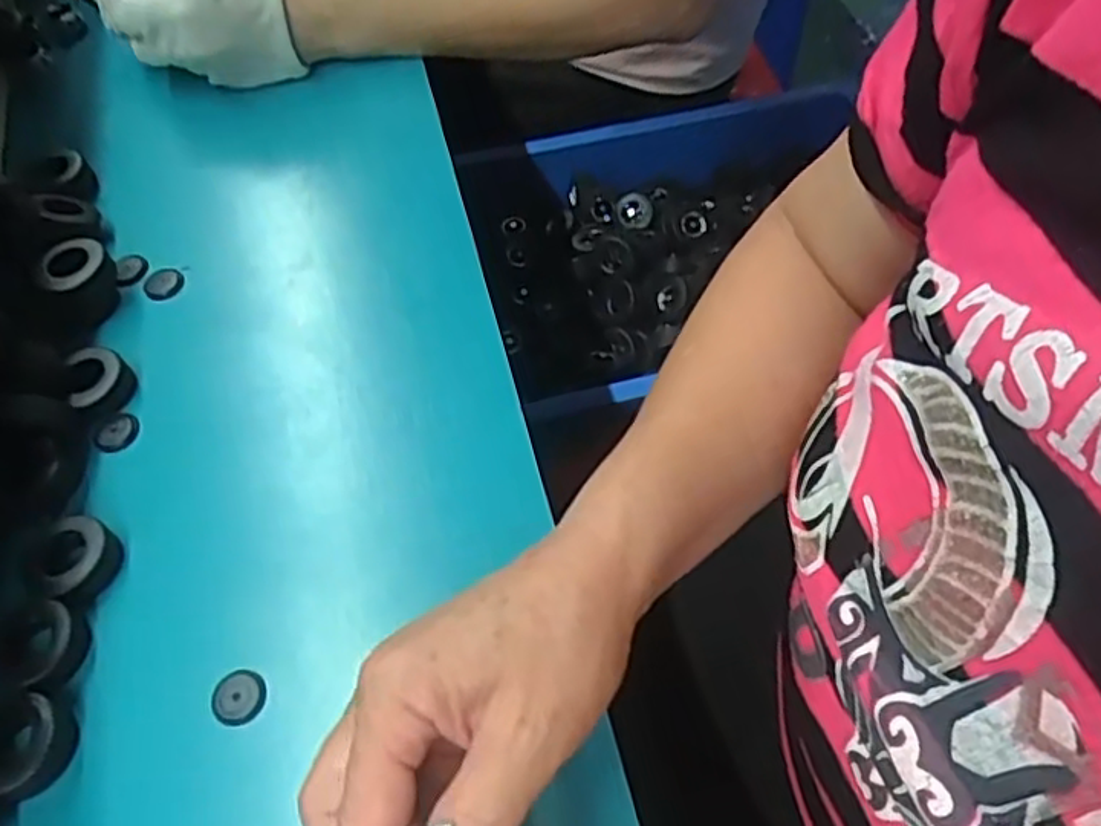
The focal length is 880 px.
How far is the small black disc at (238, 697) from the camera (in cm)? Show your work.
Edge pixels: (238, 669), (238, 725)
True size ≈ 2.2 cm
Size in pixels = 725 - 669 = 56 px
Depth = focal length · true size / size in pixels = 880 · 2.2 / 56 = 34.6 cm
